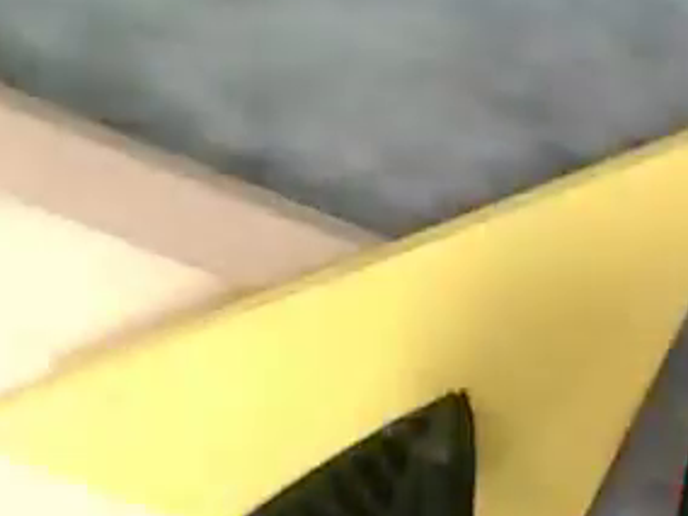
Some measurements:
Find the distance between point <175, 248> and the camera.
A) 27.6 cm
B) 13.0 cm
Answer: B) 13.0 cm
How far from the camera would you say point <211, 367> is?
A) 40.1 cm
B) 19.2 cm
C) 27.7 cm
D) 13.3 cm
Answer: D) 13.3 cm
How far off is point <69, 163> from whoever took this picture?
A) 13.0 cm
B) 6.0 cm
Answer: A) 13.0 cm
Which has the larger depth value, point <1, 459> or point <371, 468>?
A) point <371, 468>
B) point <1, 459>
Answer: B) point <1, 459>
